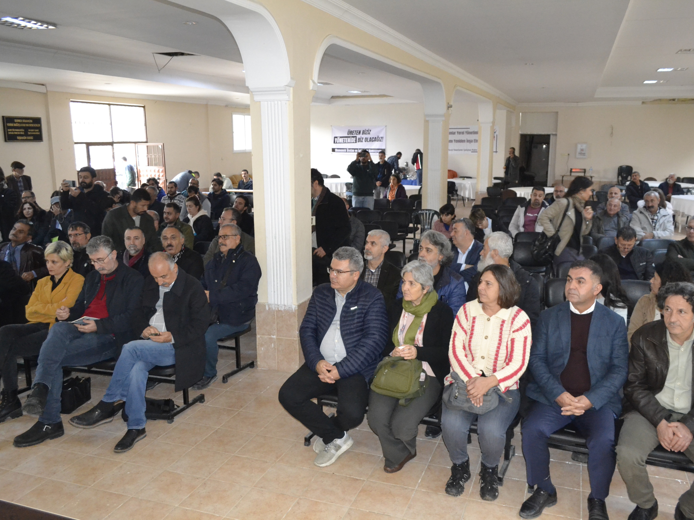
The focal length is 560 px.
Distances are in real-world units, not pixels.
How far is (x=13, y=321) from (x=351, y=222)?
10.4ft

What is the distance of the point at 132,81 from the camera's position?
11.4 meters

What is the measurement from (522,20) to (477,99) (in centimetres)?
644

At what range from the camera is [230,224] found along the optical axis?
14.4 ft

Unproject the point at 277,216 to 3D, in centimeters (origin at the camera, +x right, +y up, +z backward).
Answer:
(-54, 34, -435)

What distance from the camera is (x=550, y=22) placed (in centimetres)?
554

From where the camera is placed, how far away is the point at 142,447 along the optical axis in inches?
136

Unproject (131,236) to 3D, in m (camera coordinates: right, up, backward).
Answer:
(-1.72, 0.18, -4.54)

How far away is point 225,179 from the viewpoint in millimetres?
16285

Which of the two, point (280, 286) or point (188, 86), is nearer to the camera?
point (280, 286)

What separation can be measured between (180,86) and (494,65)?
23.1ft

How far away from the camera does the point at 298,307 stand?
448cm

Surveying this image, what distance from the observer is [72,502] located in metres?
2.91

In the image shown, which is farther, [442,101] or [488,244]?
[442,101]

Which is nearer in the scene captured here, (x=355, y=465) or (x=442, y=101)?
(x=355, y=465)

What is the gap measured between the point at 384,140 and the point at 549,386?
1637 cm

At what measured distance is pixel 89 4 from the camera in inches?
196

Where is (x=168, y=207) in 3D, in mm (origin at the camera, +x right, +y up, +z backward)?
(-1818, 537, -5768)

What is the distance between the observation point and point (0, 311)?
4265mm

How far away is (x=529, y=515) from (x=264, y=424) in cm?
177

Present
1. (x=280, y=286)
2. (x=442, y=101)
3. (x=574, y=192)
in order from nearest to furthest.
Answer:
(x=280, y=286)
(x=574, y=192)
(x=442, y=101)

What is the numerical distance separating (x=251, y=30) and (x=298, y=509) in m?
3.14

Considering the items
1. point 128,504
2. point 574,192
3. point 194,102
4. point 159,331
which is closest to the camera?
point 128,504
